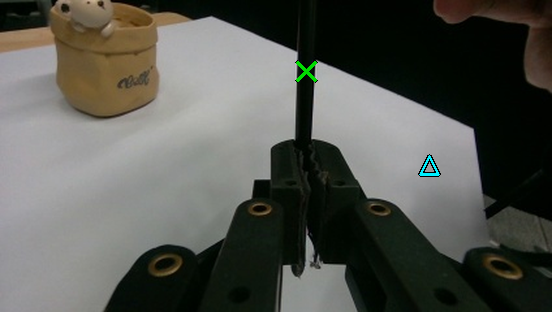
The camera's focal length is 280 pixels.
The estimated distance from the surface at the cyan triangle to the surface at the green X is 0.282 m.
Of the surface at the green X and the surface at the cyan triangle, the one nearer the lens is the surface at the green X.
